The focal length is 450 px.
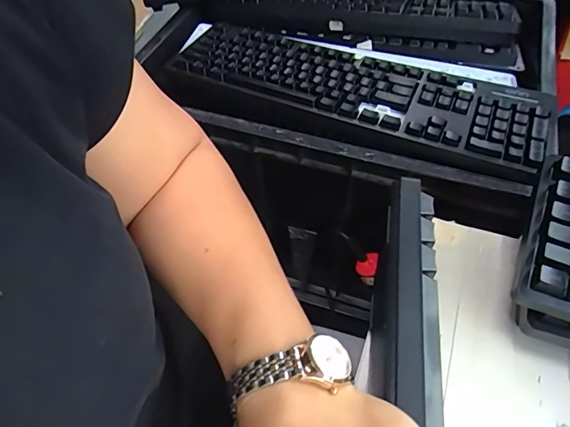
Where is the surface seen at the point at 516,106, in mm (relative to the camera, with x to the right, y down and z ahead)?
(255, -118, 496)

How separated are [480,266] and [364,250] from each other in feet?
0.506

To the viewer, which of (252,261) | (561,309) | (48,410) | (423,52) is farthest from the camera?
(423,52)

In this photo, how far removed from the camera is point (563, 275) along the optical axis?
321 mm

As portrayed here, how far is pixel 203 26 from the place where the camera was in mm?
645

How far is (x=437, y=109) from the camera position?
1.641 ft

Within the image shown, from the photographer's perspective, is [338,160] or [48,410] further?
[338,160]

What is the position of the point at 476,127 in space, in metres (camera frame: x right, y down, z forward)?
(0.202, -0.091, 0.475)

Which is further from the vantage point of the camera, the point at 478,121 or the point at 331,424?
the point at 478,121

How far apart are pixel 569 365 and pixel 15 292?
403mm

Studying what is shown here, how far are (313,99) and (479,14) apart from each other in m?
0.316

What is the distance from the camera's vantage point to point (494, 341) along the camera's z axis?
391mm

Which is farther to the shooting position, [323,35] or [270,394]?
[323,35]

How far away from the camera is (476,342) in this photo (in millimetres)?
394

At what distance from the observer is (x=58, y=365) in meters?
0.166

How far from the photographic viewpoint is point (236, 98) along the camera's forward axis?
20.94 inches

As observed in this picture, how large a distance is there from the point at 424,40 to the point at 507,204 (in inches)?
10.71

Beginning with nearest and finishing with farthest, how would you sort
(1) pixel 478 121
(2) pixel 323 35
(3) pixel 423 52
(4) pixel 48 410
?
(4) pixel 48 410
(1) pixel 478 121
(3) pixel 423 52
(2) pixel 323 35

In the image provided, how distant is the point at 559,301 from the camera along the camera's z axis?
0.320m

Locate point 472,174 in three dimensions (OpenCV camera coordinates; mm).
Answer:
(192, -40, 461)

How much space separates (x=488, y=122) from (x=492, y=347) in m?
0.235

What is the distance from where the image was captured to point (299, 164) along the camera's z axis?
1.797ft

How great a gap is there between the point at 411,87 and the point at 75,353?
464 millimetres
